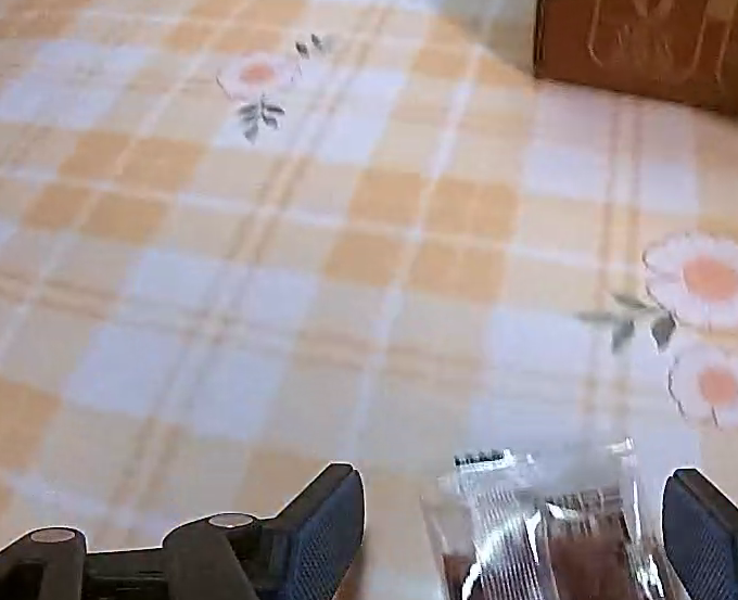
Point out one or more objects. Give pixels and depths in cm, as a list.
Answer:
- checked tablecloth (149, 208): 24.7 cm

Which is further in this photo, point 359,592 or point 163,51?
point 163,51

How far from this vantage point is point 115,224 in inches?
9.61

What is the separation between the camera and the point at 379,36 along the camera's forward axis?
1.010 feet

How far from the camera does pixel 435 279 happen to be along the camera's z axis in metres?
0.222

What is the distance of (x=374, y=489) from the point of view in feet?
0.593

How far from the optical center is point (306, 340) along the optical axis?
0.690 ft

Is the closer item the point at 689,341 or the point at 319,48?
the point at 689,341

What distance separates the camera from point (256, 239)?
236mm

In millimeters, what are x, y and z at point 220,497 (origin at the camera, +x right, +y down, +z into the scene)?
(-35, 45, 182)

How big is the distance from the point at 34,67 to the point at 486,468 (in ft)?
0.826

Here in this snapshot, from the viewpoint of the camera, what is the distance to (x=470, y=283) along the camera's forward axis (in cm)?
22.0

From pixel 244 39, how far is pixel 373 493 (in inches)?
8.01

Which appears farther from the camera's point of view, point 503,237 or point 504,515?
point 503,237

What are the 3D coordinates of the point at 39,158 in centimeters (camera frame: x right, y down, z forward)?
(-11.9, -4.9, 26.9)

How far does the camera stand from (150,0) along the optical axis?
0.341 meters

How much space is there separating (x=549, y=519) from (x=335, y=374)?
65mm

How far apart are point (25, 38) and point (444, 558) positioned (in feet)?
0.951
